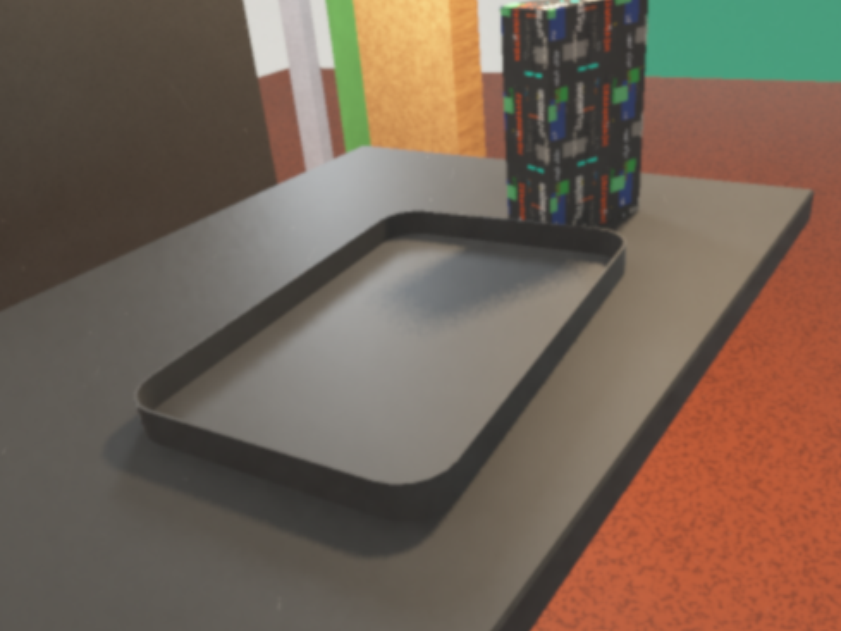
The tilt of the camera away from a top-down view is 63 deg.
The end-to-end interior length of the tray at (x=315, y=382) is 32 cm.
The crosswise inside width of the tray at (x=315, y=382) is 21 cm.
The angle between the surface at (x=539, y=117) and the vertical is 0 deg.
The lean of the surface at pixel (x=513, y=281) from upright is 90 deg.
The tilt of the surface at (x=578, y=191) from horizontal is 90 deg.
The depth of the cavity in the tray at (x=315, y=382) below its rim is 2 cm.
